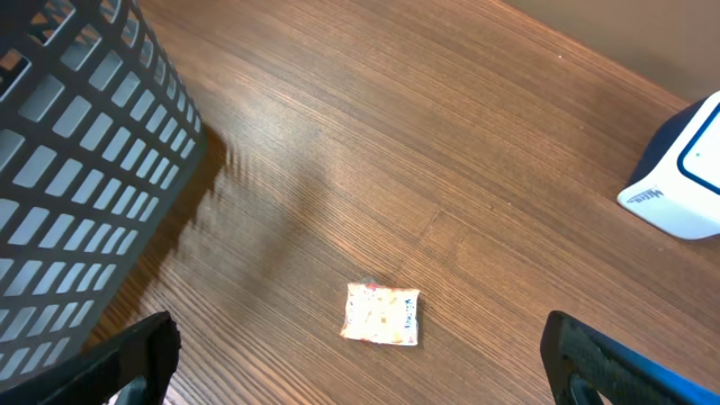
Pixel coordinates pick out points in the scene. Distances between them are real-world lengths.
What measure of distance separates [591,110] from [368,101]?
268 mm

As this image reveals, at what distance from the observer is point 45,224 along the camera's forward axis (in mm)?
240

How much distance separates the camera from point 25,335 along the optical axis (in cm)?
26.9

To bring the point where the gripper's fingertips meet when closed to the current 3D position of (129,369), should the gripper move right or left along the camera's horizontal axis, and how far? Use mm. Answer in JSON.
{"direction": "left", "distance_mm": 48}

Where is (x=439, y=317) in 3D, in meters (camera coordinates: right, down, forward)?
(0.081, 0.117, 0.374)

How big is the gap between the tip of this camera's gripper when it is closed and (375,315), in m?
0.258

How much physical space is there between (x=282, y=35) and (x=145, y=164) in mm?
251

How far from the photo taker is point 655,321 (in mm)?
371

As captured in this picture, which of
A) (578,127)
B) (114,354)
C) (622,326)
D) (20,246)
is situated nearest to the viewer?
(114,354)

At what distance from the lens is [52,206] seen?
238mm

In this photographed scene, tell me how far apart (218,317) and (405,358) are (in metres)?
0.195

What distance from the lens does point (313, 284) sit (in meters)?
0.383

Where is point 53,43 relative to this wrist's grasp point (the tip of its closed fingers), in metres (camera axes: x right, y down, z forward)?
(-0.161, -0.118, 0.096)

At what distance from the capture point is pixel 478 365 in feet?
1.189

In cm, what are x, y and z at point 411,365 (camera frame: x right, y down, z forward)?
(5.0, 16.1, 36.2)

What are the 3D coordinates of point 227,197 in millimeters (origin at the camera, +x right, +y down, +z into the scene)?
(-149, -7, 408)

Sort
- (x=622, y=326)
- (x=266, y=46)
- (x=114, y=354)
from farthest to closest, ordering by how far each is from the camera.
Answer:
(x=266, y=46)
(x=622, y=326)
(x=114, y=354)

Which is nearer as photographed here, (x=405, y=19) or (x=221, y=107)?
(x=221, y=107)

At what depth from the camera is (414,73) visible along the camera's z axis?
0.448 metres

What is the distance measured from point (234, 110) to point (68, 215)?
22.4 cm

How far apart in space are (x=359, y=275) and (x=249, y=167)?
0.175 meters

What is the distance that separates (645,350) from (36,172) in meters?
0.531

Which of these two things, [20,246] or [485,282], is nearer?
[20,246]

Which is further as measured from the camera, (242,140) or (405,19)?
(405,19)

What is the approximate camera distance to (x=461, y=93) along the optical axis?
441 millimetres

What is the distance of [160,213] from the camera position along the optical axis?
38.0 centimetres

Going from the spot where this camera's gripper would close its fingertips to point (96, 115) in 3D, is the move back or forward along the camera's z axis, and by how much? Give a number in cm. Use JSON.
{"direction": "forward", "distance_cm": 14.4}
